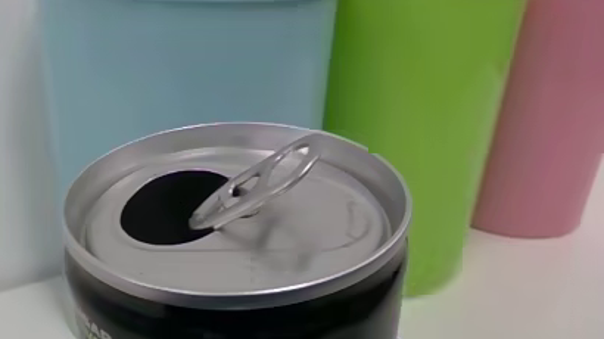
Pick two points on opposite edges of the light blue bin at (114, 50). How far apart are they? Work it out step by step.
True size ~ 14.4 cm
Edge pixels: (47, 81), (330, 47)
Size in pixels = sqrt((330 - 47)**2 + (81 - 47)**2) = 285 px
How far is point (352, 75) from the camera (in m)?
0.356
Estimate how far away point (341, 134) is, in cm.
37.6
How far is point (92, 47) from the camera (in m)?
0.258
